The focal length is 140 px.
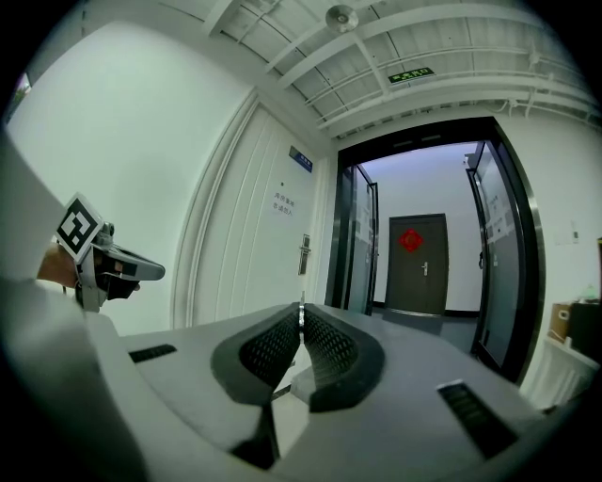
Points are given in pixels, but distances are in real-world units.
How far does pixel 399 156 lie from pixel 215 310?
5.361m

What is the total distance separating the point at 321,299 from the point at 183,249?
115.4 centimetres

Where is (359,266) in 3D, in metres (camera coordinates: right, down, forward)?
(0.665, 0.349, 1.574)

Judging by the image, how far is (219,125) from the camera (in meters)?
0.634

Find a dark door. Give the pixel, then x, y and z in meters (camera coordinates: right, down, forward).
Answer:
(411,268), at (2.568, 0.751, 2.839)

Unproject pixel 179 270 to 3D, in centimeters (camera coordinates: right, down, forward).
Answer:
(-54.6, 14.9, 50.4)

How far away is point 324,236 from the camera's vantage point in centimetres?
137.0

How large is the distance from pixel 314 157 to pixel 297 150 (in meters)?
0.249

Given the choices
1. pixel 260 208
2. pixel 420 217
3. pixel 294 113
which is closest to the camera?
pixel 260 208

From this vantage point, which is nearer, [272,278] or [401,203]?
[272,278]

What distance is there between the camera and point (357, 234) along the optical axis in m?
1.543

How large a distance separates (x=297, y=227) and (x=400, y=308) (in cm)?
334.2

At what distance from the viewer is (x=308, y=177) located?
4.145 feet

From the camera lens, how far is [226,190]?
720 mm

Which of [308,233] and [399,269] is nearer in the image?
[308,233]

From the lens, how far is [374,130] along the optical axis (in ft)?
4.585

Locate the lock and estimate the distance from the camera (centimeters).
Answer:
(306, 255), 118.2 centimeters

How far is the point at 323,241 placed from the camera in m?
1.348

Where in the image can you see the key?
(301, 304)

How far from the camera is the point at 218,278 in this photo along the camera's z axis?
66.9 cm
